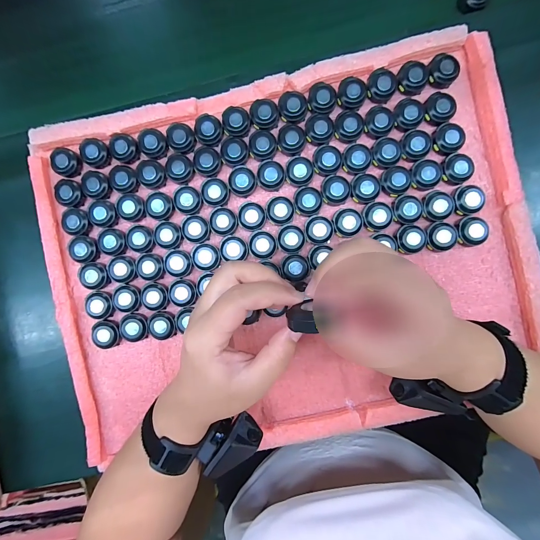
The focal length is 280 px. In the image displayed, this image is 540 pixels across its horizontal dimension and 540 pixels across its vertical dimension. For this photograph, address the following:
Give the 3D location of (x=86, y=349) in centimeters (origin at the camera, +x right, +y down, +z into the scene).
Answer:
(-20.2, 8.7, 30.7)

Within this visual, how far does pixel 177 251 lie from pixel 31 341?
0.212m

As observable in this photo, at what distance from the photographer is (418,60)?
0.297 m

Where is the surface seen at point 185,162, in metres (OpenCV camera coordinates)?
(-0.089, -0.113, 0.296)

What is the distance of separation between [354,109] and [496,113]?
0.138 meters

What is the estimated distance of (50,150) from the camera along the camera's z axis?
0.998 ft

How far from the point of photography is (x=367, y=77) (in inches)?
11.66

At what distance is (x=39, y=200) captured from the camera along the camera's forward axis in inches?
11.69

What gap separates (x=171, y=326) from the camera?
20.0 cm

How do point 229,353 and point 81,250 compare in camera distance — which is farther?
point 81,250

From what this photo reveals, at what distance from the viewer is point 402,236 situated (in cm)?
28.8

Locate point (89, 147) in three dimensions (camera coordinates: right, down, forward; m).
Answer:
(-0.191, -0.130, 0.296)

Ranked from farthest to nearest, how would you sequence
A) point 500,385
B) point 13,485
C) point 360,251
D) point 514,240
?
1. point 13,485
2. point 514,240
3. point 500,385
4. point 360,251

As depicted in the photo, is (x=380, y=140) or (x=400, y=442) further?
(x=400, y=442)

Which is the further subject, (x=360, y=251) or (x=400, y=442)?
(x=400, y=442)

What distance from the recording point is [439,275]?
0.297m

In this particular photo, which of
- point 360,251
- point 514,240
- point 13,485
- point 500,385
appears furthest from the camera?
point 13,485

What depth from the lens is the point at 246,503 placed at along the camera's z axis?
366 mm

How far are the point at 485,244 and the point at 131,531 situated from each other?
0.431m

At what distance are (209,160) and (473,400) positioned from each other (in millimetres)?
318

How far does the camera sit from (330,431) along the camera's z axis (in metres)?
0.286

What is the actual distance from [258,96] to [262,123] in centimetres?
3.1

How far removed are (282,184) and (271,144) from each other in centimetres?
4.2
